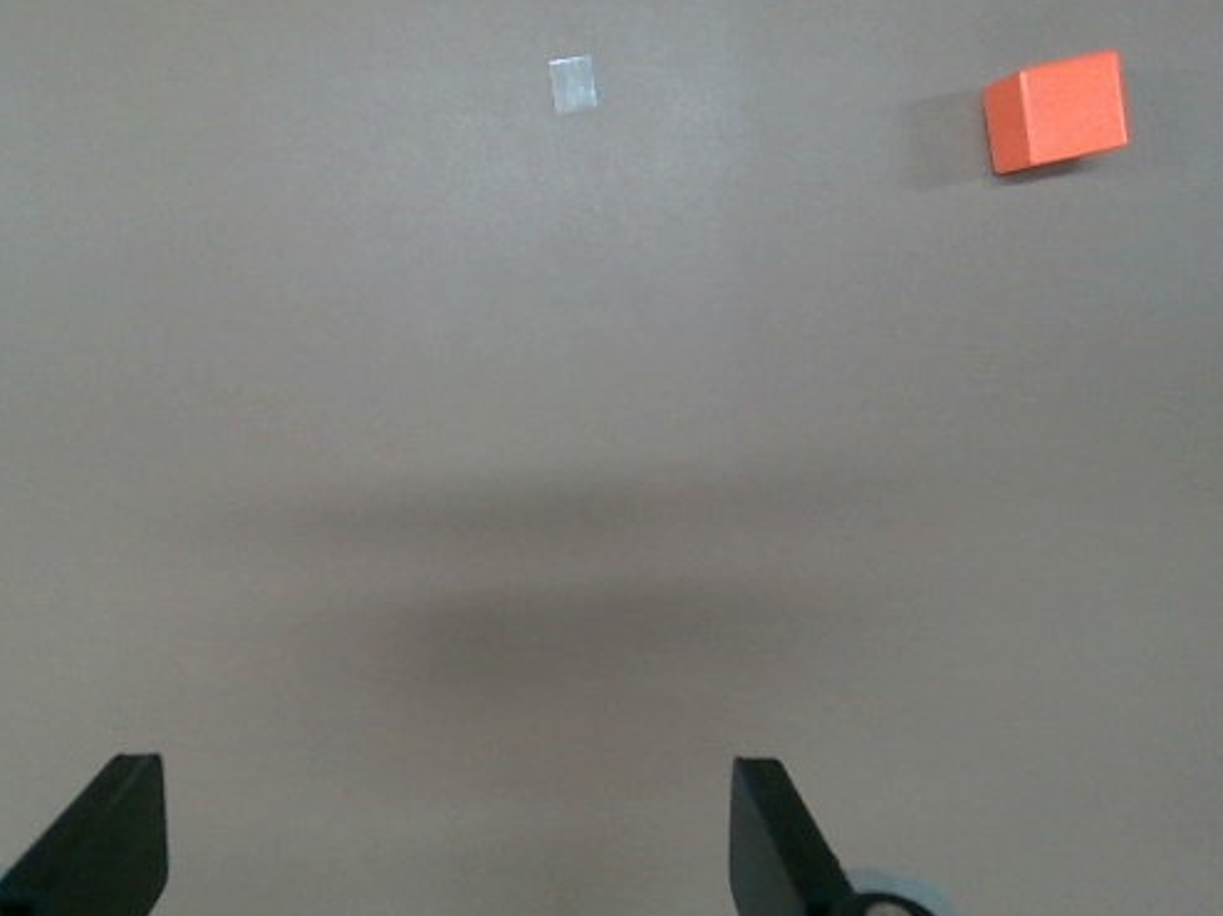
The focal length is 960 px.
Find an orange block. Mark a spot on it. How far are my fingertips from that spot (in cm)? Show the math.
Where the fingertips would meet: at (452, 777), depth ≈ 16.4 cm
Orange block: at (1053, 112), depth ≈ 49.3 cm
Ahead = object depth - fingertip depth = 49.3 - 16.4 = 32.9 cm
Right of the fingertips ≈ 29.1 cm
Down from the fingertips ≈ -21.9 cm
Straight-line distance = sqrt(ahead^2 + right^2 + down^2) = sqrt(32.9^2 + 29.1^2 + (-21.9)^2) = 49.1 cm
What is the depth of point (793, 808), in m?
0.132
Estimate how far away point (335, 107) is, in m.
0.555
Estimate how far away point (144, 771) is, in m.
0.148
